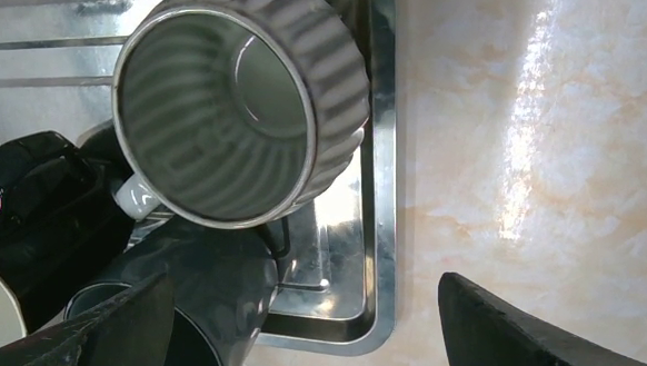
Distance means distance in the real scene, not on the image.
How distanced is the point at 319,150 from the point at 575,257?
15.8 cm

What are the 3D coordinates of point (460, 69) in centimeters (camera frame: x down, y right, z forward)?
(-5.2, 6.3, 22.5)

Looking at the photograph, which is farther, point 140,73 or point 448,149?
point 448,149

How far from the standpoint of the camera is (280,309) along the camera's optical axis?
312mm

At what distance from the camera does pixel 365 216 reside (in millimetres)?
266

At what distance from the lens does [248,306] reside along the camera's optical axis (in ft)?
0.823

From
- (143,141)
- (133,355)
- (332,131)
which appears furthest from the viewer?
(143,141)

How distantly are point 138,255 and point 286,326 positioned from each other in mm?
114

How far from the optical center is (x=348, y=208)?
0.268 m

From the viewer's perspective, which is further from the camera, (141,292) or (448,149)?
(448,149)

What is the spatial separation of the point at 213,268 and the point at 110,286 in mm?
51

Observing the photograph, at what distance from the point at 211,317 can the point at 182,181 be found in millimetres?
65

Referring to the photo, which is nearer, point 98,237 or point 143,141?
point 143,141

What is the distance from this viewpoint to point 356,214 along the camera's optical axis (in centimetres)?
26.8

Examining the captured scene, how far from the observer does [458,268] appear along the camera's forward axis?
0.266 meters

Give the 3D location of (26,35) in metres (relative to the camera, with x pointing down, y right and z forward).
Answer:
(-0.084, -0.170, 0.277)

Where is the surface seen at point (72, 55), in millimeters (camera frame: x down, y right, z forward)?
(-72, -142, 274)

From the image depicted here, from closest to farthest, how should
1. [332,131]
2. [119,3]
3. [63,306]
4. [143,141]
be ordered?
1. [332,131]
2. [143,141]
3. [63,306]
4. [119,3]

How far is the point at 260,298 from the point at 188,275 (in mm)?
50

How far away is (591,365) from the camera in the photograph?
0.257 ft

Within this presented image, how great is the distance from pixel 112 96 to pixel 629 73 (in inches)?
8.41

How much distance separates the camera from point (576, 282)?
0.825 ft

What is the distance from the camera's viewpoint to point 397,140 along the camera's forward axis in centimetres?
24.6
